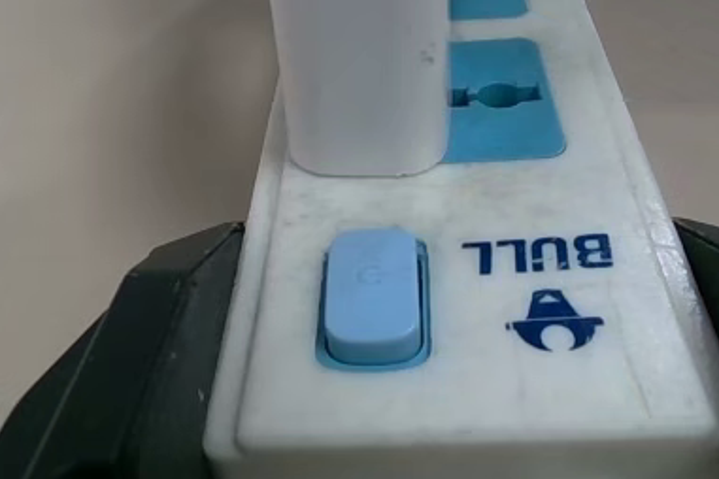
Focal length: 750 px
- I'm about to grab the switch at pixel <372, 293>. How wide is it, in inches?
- 0.5 in
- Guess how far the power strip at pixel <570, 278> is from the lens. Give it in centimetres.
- 8.8 cm
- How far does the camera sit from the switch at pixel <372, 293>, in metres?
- 0.084 m
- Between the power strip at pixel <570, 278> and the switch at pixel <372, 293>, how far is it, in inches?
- 0.9 in
